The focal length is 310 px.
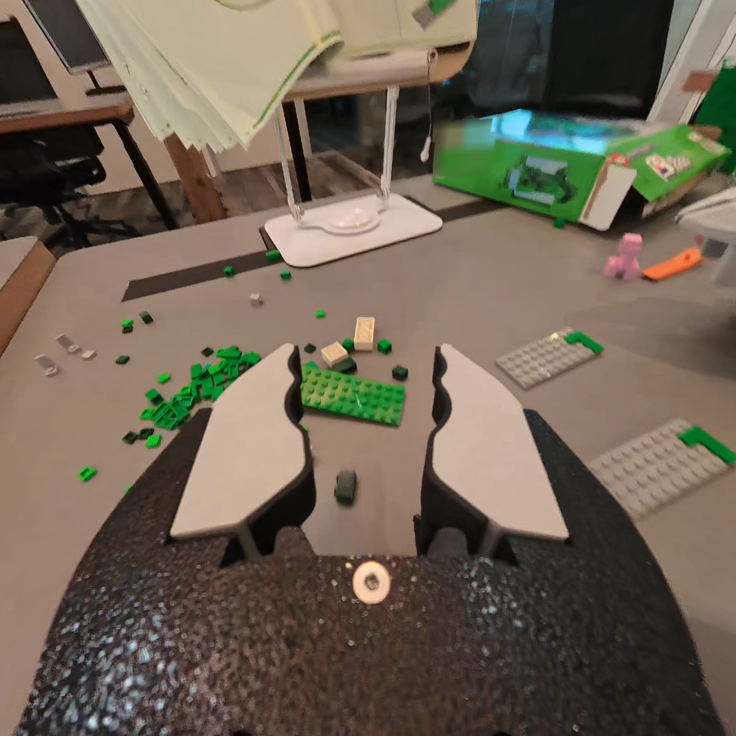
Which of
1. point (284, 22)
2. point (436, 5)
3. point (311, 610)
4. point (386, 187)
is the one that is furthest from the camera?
point (386, 187)

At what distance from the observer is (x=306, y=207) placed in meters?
0.51

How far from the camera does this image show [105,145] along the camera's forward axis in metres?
2.68

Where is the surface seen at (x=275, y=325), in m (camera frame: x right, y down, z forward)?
(-0.090, -0.042, 0.301)

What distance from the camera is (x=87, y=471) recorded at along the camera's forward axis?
0.20m

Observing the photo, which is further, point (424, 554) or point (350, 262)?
point (350, 262)

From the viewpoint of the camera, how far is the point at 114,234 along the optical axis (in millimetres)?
1949

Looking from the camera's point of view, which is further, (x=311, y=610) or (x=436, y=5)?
(x=436, y=5)

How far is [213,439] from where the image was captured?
8.0 centimetres

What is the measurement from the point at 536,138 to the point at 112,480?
0.59 meters

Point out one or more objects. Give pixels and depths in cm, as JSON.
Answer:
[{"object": "plain grey table", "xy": [478, 286], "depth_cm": 32.5}, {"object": "bright green studded plastic plate", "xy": [352, 394], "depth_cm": 22.6}]

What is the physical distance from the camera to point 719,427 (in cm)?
19.9

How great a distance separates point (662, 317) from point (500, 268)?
150 mm

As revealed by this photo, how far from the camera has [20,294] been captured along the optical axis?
1.125ft

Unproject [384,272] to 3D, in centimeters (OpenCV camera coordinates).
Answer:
(1.9, -11.0, 35.6)

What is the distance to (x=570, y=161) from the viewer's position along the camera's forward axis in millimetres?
377

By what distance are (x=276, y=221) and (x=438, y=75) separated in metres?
0.27

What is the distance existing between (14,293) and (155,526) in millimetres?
454
